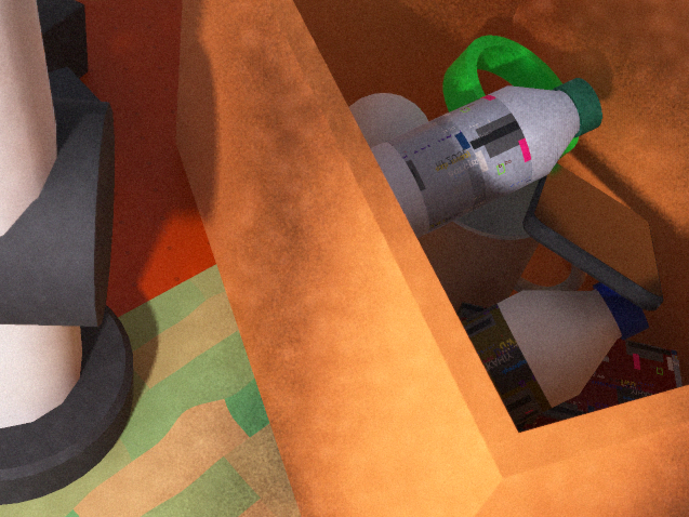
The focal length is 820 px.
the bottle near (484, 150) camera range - 410 millimeters
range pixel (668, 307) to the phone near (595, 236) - 153 millimeters
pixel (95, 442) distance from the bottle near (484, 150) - 246 millimeters
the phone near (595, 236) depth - 387 millimeters
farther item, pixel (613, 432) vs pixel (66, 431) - pixel (66, 431)
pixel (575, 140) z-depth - 519 millimeters
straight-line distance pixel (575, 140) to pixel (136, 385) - 309 millimeters
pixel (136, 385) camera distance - 478 millimeters
